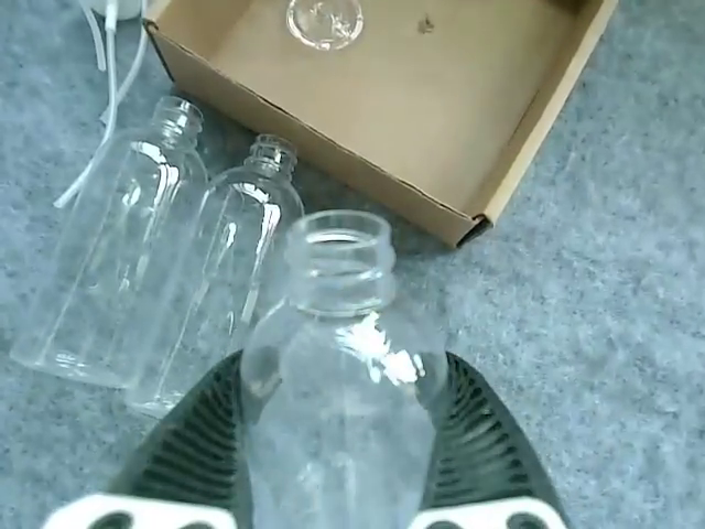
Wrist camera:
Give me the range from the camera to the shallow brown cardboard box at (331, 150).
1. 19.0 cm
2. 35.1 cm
1

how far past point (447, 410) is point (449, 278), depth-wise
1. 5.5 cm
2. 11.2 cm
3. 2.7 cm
2

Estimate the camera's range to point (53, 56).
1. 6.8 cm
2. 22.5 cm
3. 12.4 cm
2

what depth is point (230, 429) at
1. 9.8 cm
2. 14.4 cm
1

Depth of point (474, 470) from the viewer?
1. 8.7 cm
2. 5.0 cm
1

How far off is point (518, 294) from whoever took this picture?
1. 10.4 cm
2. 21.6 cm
2

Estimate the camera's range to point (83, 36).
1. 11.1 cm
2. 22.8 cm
2

